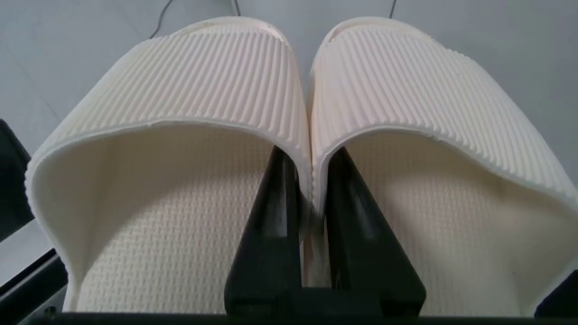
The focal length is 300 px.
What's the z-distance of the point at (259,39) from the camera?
About 0.15 m
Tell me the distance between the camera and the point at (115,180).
About 0.13 m
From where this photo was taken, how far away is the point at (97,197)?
About 0.13 m
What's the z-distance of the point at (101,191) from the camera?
About 0.13 m
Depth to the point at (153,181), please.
About 0.13 m
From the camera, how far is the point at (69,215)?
About 0.12 m
